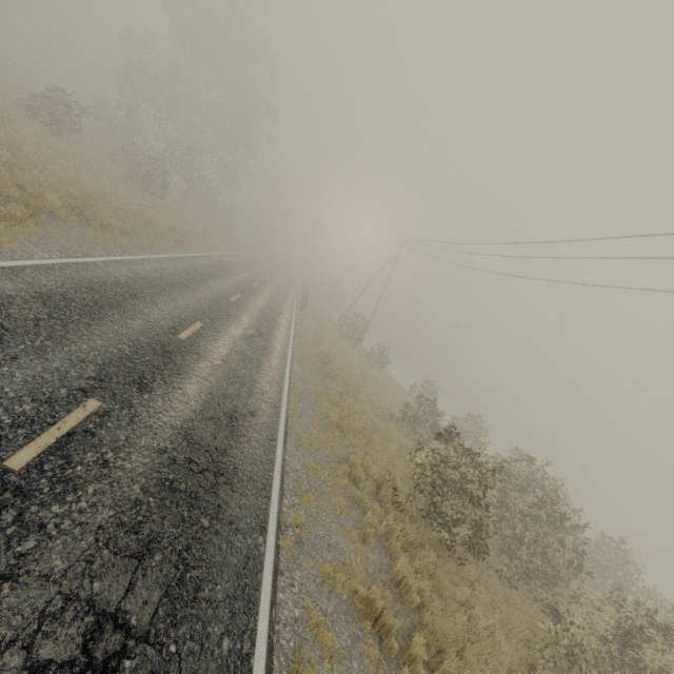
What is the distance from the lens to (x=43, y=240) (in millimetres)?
9680

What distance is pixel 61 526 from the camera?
3758 millimetres

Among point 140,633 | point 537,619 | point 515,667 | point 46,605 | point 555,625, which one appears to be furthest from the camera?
point 537,619

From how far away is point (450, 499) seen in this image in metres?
9.58

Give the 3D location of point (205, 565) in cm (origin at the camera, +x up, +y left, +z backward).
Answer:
(-307, 176, -454)

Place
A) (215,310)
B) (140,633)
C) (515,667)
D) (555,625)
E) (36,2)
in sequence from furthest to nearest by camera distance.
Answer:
(36,2) > (215,310) > (555,625) > (515,667) > (140,633)

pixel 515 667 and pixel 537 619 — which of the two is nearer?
pixel 515 667

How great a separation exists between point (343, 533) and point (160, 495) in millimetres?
4237

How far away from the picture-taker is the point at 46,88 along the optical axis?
843 inches

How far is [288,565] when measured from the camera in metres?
5.69

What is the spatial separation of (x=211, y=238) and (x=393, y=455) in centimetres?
2653

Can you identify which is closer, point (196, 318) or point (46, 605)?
point (46, 605)

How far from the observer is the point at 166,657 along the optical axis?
3443 millimetres

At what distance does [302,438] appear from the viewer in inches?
391

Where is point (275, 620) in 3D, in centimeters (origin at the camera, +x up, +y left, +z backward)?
(-396, 86, -471)

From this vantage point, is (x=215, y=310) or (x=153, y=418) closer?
(x=153, y=418)

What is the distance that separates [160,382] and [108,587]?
4.16 meters

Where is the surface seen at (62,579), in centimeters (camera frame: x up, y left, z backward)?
(-243, 275, -338)

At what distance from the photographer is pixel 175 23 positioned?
96.7ft

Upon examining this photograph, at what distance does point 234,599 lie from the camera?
4.43 meters
